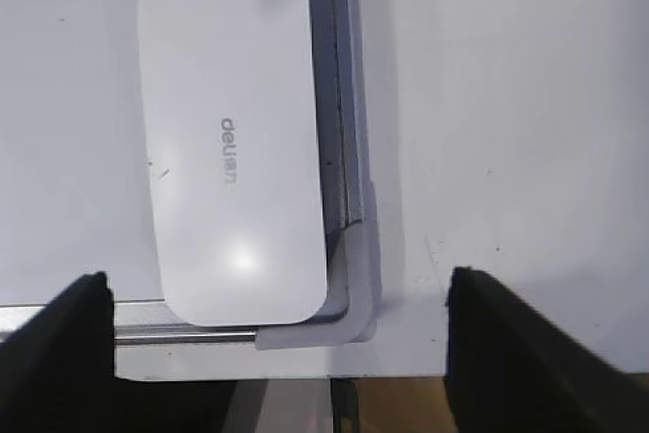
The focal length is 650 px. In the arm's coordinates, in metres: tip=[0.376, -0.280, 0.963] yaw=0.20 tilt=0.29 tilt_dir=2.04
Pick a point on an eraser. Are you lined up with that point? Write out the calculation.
Eraser: pixel (230, 194)
Where the gripper would land: (294, 206)
Offset right in the picture: about -0.023 m
Offset up in the picture: about 0.004 m
Picture right, in the arm's axes = (cos(yaw), sin(yaw)) = (cos(0.20), sin(0.20)) = (0.980, 0.199)
Picture up, in the arm's axes = (-sin(yaw), cos(yaw)) = (-0.199, 0.980)
Move = offset right * picture right + offset up * picture up = -0.023 * (0.980, 0.199) + 0.004 * (-0.199, 0.980) = (-0.023, -0.001) m
New position = tip + move = (0.376, -0.280) + (-0.023, -0.001) = (0.353, -0.281) m
Distance to move = sqrt((-0.023)^2 + (-0.001)^2) = 0.023 m
Lined up (within 0.02 m)? 0.023 >= 0.02, so no
